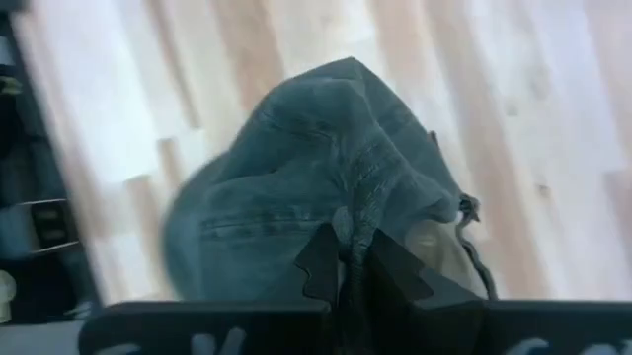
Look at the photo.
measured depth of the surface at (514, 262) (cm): 28.6
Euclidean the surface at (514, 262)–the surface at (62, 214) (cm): 41.1
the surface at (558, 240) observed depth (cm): 28.3
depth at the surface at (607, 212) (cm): 27.9
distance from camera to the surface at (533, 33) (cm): 27.7
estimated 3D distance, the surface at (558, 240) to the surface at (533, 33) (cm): 18.4
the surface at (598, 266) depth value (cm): 28.1
